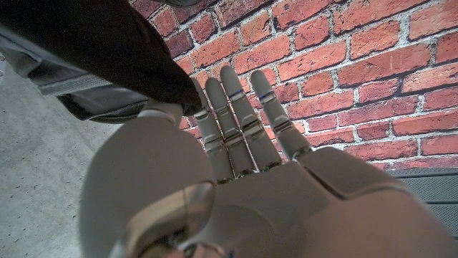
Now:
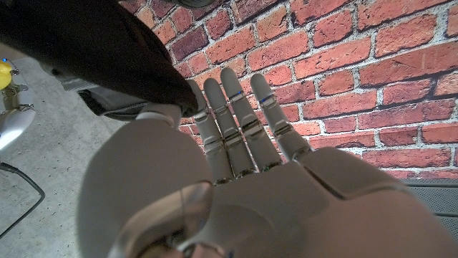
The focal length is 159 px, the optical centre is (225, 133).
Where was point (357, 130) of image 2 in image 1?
[338, 127]
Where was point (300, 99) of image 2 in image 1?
[284, 100]
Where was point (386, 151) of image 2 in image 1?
[364, 145]
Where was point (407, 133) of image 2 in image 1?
[380, 128]
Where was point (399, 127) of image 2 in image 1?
[374, 123]
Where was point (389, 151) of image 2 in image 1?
[367, 145]
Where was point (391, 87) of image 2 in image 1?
[366, 87]
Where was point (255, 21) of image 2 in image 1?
[239, 25]
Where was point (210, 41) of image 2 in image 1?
[195, 45]
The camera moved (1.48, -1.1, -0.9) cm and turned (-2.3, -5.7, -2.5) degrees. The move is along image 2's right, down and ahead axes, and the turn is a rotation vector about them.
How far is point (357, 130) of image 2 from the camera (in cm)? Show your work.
In image 1: (338, 127)
Lens distortion: small
With the camera's turn undone = (338, 127) rotated by (2.3, 5.7, 2.5) degrees = (364, 126)
Parallax in x = 364 - 357 = 7 px, too small to triangulate
Depth ~ 52.2 cm
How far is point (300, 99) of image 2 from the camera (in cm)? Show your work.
In image 1: (284, 100)
Lens distortion: small
With the camera's turn undone = (284, 100) rotated by (2.3, 5.7, 2.5) degrees = (305, 95)
Parallax in x = 305 - 300 = 5 px, too small to triangulate
Depth ~ 54.7 cm
